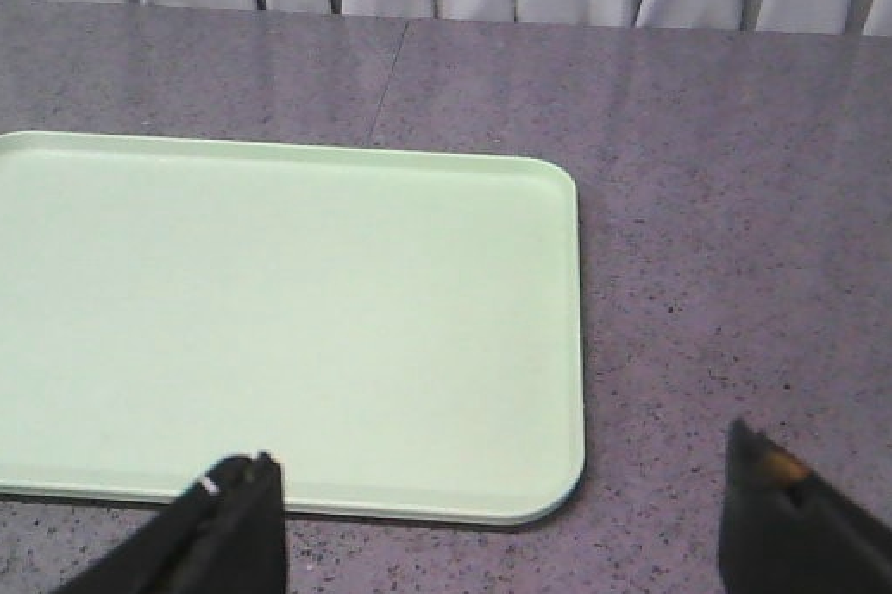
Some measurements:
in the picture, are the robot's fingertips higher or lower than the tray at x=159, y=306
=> lower
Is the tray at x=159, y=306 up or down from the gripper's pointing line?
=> down
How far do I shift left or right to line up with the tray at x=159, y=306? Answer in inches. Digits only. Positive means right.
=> -6.6
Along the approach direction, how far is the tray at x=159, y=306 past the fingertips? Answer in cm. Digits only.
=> 30.1
